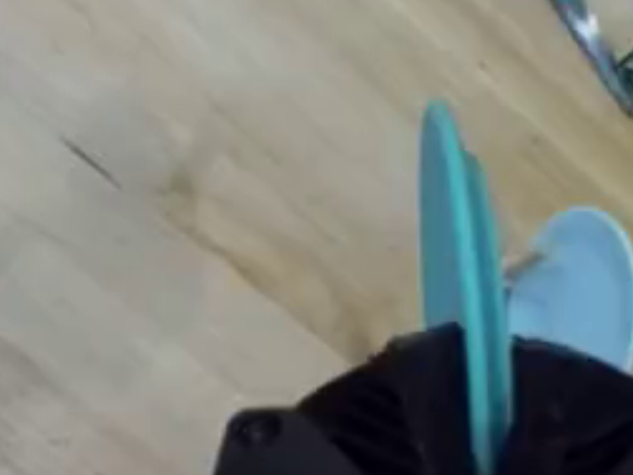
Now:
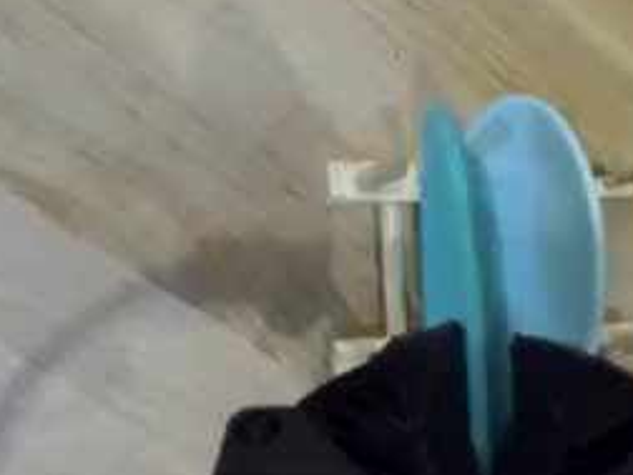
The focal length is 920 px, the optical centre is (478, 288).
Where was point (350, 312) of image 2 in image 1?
hidden
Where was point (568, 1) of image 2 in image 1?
[589, 166]
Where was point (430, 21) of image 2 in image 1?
[500, 172]
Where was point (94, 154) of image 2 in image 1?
[280, 243]
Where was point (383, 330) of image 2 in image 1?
hidden
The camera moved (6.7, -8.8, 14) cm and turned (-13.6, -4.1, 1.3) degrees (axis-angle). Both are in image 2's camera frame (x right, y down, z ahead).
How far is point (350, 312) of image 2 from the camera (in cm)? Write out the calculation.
Match in image 1: hidden, so can't triangulate
Depth ~ 35.9 cm
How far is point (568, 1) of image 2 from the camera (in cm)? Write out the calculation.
Match in image 1: (589, 166)
Lens distortion: small
Without the rotation = (589, 166) rotated by (13.6, 4.1, -1.3) degrees = (660, -75)
Shift in x = 660 - 568 = 92 px
Pixels from centre = 660 - 478 = 182 px
Depth = (focal length * move right - pixels from centre * move ahead) / shift = (920 * 6.7 - 182 * 14) / 92 = (6164 - 2548) / 92 = 3616 / 92 = 39.3 cm
